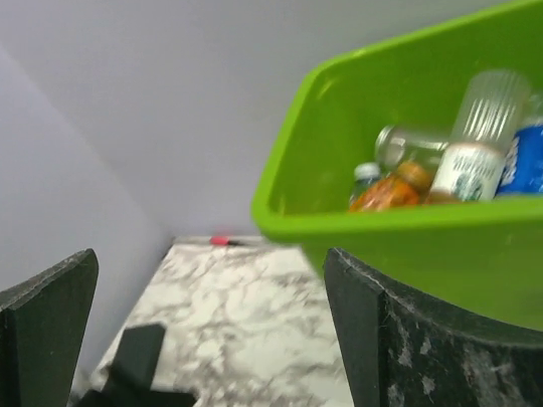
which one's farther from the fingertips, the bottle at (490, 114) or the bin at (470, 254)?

bottle

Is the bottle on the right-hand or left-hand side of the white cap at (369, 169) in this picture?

right

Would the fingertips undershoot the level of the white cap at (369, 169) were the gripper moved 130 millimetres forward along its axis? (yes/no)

yes

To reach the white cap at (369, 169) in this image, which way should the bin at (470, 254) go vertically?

up

